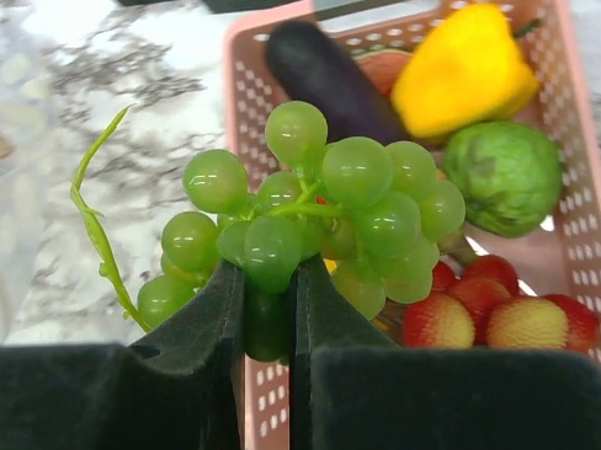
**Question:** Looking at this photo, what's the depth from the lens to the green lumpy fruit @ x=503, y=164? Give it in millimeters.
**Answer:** 273 mm.

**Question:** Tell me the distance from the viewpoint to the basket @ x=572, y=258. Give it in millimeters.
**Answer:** 300 mm.

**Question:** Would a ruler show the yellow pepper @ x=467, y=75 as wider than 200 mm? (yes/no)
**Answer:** No.

